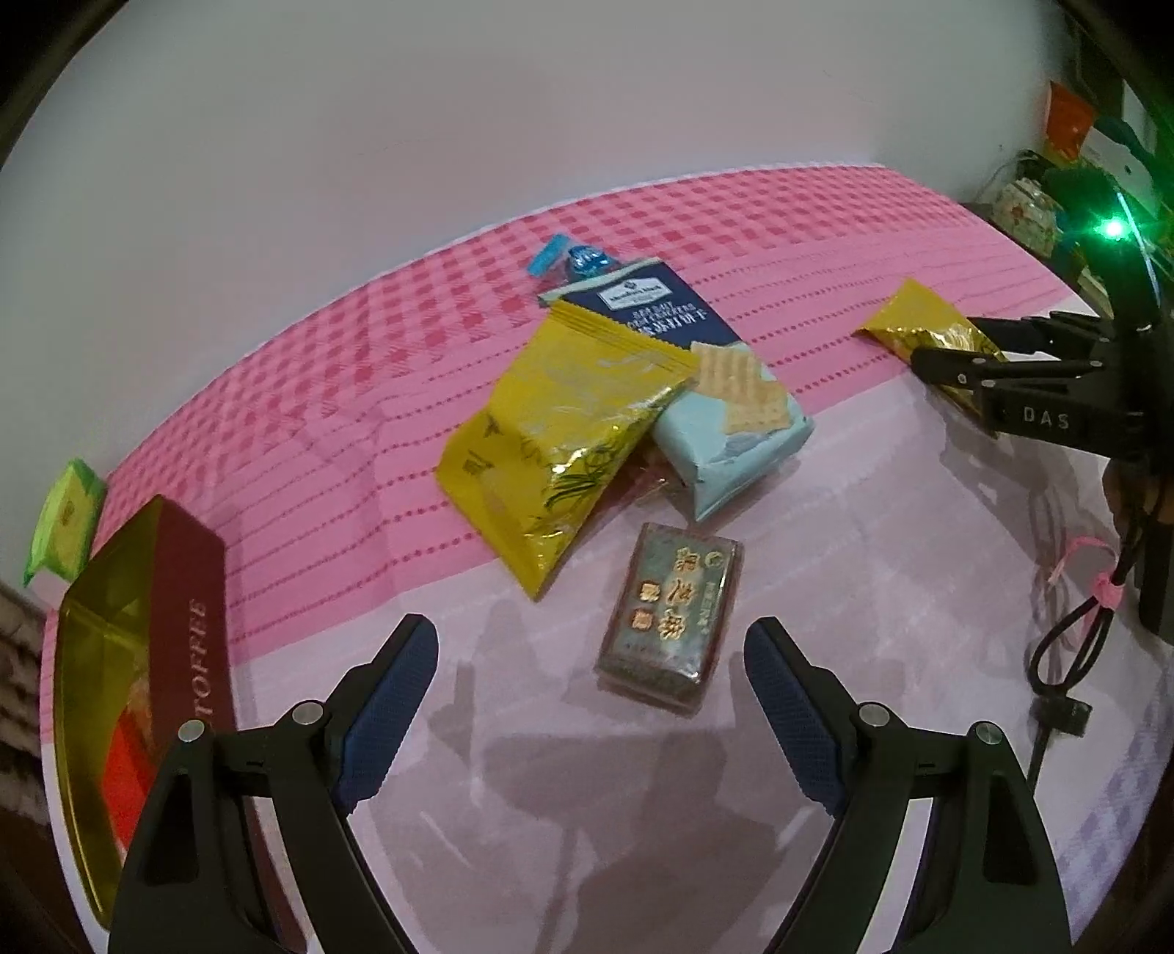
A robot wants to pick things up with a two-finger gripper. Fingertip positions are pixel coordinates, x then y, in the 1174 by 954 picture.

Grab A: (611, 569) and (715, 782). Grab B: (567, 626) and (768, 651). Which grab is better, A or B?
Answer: B

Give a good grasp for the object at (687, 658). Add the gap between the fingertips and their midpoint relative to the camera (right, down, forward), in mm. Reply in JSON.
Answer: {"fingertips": [[591, 601], [756, 644]], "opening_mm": 56, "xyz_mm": [27, 41, 138]}

